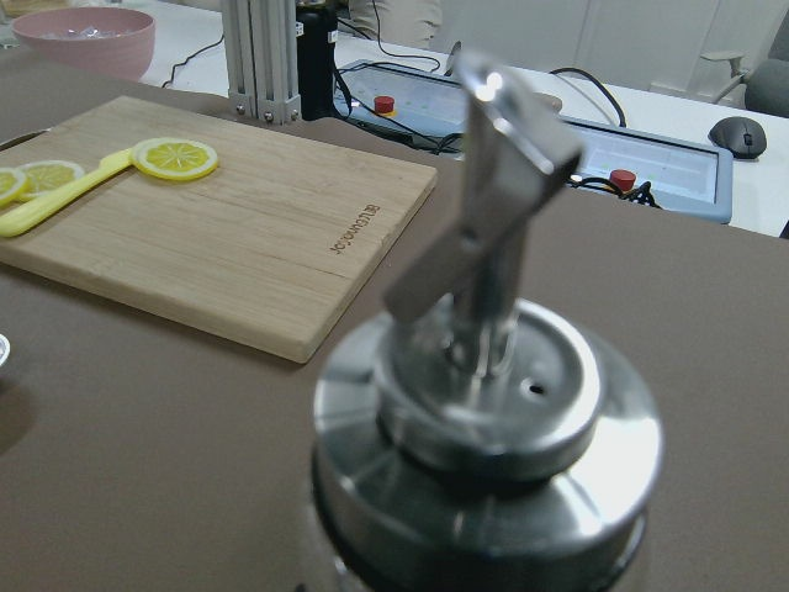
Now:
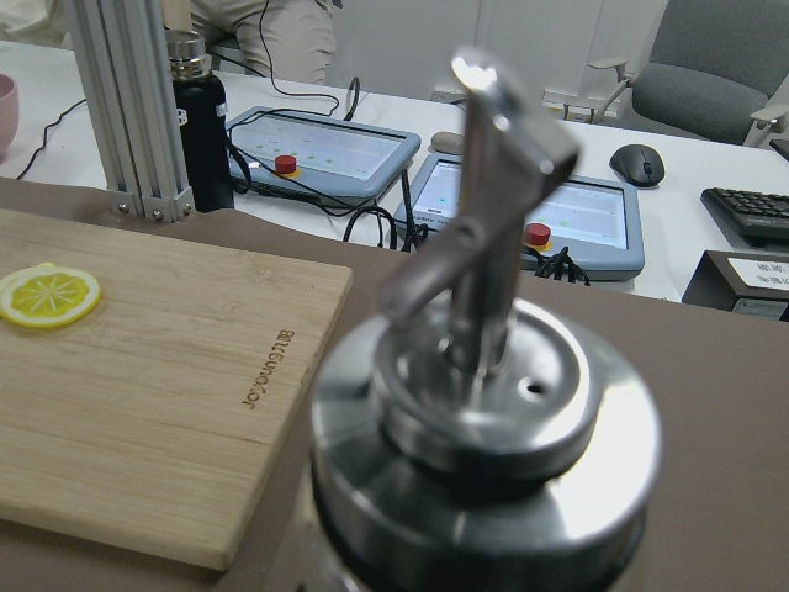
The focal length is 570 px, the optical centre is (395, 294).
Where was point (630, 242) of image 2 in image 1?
[719, 197]
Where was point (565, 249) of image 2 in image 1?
[647, 186]
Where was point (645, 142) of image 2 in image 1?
[748, 116]
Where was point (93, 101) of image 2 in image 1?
[226, 6]
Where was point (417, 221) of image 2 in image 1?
hidden
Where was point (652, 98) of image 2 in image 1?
[766, 94]
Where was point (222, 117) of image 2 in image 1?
[332, 45]
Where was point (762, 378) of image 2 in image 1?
out of view
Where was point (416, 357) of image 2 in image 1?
moved
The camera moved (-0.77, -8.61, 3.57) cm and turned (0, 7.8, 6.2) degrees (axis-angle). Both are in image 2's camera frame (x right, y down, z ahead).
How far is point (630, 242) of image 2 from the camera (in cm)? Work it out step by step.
Same point in image 1: (719, 197)
Lens distortion: small
With the camera's turn undone = (719, 197) rotated by (0, -7.8, -6.2) degrees = (612, 175)
Disparity in y = 175 − 242 = -67 px
Pixels from centre = 175 − 294 = -119 px
Depth = (focal length × move down − pixels from centre × move ahead) ÷ disparity = (570 × (-8.61) − (-119) × 3.57) ÷ (-67) = (-4907.7 − (-424.83)) ÷ (-67) = -4482.87 ÷ (-67) = 66.9 cm
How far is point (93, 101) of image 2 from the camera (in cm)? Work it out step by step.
Same point in image 1: (226, 6)
Lens distortion: small
With the camera's turn undone = (226, 6) rotated by (0, -7.8, -6.2) degrees = (105, 15)
Disparity in y = 15 − 101 = -86 px
Pixels from centre = 15 − 294 = -279 px
Depth = (focal length × move down − pixels from centre × move ahead) ÷ disparity = (570 × (-8.61) − (-279) × 3.57) ÷ (-86) = (-4907.7 − (-996.03)) ÷ (-86) = -3911.67 ÷ (-86) = 45.5 cm
